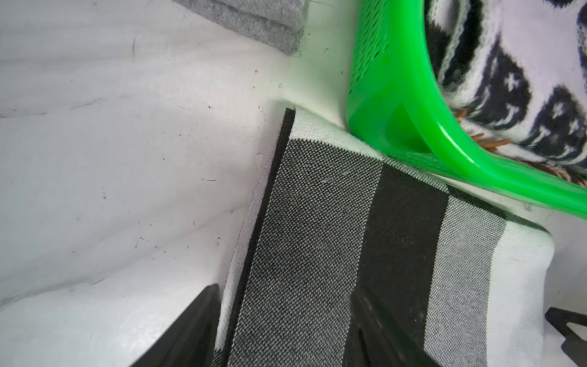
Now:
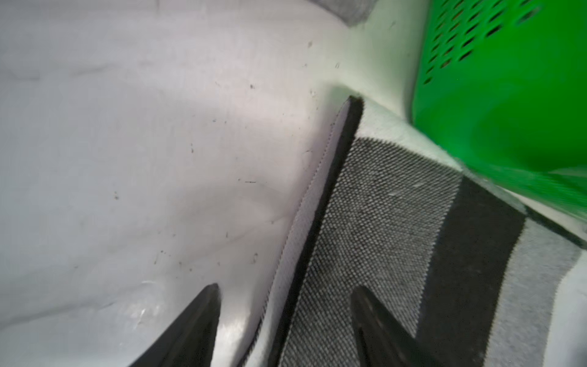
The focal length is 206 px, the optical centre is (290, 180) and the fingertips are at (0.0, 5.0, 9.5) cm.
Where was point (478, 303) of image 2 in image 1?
[414, 270]
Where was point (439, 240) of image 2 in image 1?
[371, 217]
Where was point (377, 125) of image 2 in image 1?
[306, 129]
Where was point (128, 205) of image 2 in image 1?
[113, 203]
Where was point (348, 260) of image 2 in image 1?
[293, 236]
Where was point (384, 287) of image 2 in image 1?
[323, 257]
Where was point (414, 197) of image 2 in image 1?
[344, 183]
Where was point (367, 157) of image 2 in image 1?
[299, 153]
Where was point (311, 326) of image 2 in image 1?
[263, 291]
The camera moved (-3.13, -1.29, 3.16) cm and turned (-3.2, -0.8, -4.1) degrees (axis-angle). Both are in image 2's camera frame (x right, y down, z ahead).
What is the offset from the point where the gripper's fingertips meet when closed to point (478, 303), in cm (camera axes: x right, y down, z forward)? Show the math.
In image 1: (414, 270)
Lens distortion: small
Without the rotation = (414, 270) rotated by (3.2, 0.8, 4.1) degrees = (409, 266)
Shift in x = 409 - 478 = -69 px
Pixels from centre = 409 - 290 = 119 px
Depth = (focal length · move right - pixels from centre · move ahead) / shift = (206 · (-3.13) - 119 · 3.16) / (-69) = (-644.78 - 376.04) / (-69) = -1020.82 / (-69) = 14.8 cm
Right of the camera ≈ 13.6 cm
Down from the camera ≈ 8.3 cm
Offset = (right, down, depth) - fingertips = (13.6, 8.3, 14.8) - (0.0, 5.0, 9.5) = (13.6, 3.3, 5.3) cm
Between the fingers? no
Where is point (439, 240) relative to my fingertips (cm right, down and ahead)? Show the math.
In image 1: (371, 217)
Lens distortion: small
Without the rotation = (371, 217) rotated by (3.2, 0.8, 4.1) degrees = (371, 211)
Shift in x = 371 - 439 = -68 px
Pixels from centre = 371 - 290 = 81 px
Depth = (focal length · move right - pixels from centre · move ahead) / shift = (206 · (-3.13) - 81 · 3.16) / (-68) = (-644.78 - 255.96) / (-68) = -900.74 / (-68) = 13.2 cm
Right of the camera ≈ 9.6 cm
Down from the camera ≈ 3.6 cm
Offset = (right, down, depth) - fingertips = (9.6, 3.6, 13.2) - (0.0, 5.0, 9.5) = (9.6, -1.4, 3.7) cm
Between the fingers? no
